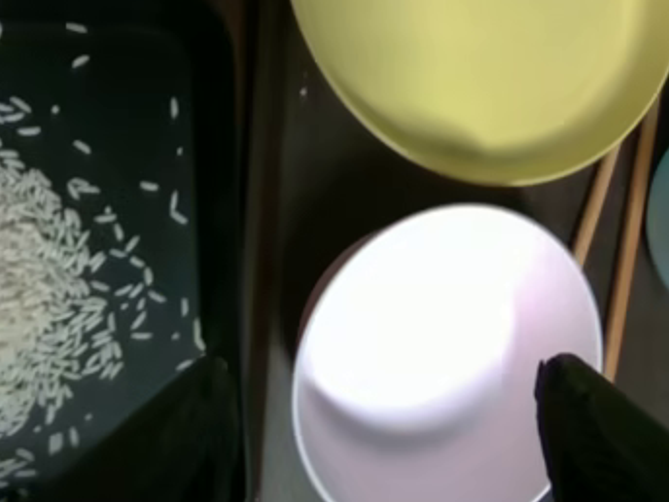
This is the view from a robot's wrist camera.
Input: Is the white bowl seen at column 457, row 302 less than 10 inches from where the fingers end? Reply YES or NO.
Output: YES
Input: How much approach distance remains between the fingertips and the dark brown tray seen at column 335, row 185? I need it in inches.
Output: 5.9
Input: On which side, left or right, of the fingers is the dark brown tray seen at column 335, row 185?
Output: left
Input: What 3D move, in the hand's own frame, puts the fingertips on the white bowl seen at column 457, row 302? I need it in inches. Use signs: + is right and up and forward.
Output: [1.3, -3.8, 5.6]
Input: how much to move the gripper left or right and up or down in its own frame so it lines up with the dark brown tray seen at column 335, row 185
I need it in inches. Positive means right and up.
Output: [-0.7, -1.8]
